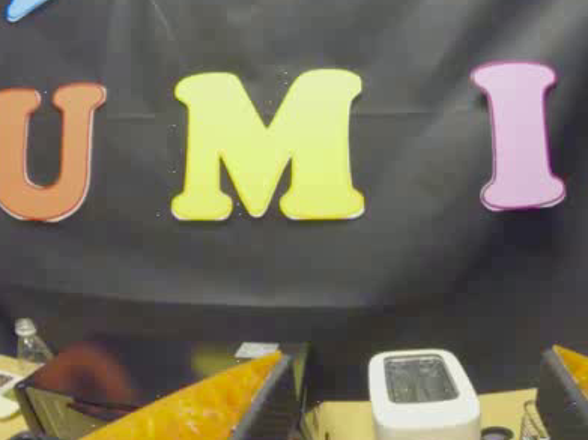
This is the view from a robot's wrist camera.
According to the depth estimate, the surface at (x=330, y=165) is 0.869 meters from the camera.
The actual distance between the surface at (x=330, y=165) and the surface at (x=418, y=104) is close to 0.207 meters.
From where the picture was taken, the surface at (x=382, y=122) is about 0.845 meters away.
